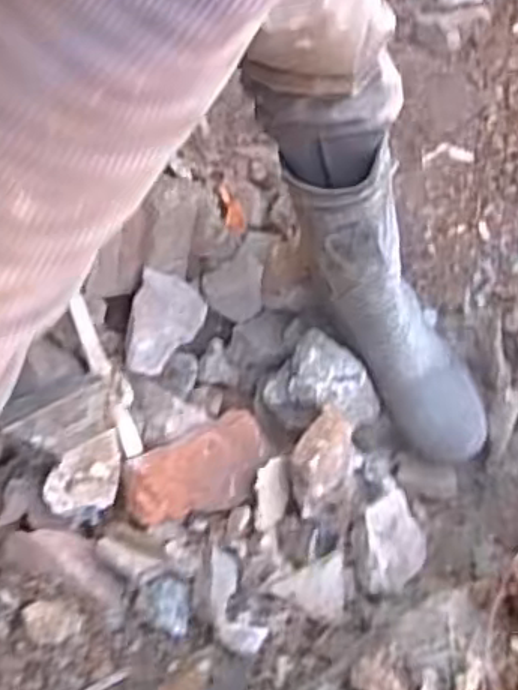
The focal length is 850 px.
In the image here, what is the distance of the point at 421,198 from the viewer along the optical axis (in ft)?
3.38

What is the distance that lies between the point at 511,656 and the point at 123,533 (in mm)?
380

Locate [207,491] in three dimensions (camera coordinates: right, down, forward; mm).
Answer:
(-51, 146, 847)

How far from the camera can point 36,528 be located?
0.84m

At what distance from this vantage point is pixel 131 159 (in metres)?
0.29

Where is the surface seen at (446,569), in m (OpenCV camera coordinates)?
(0.198, 0.237, 0.898)

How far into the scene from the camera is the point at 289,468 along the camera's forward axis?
33.80 inches

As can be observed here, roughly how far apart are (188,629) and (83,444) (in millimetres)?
207

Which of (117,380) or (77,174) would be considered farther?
(117,380)

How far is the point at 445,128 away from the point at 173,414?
48.0cm

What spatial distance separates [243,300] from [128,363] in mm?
161

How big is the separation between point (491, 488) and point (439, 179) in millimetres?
373

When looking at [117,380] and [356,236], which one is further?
[117,380]

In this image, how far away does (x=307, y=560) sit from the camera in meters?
0.85

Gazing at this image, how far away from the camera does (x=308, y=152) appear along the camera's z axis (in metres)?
0.78

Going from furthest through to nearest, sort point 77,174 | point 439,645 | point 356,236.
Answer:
point 356,236 → point 439,645 → point 77,174

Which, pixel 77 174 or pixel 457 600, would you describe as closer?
pixel 77 174

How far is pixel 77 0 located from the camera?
0.865ft

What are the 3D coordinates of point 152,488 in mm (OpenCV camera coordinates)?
(-105, 141, 835)

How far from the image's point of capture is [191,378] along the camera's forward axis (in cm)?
98.4

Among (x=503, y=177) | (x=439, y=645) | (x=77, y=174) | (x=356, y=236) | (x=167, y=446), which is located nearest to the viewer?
(x=77, y=174)

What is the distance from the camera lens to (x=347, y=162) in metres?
0.75

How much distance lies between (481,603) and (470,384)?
0.25 meters
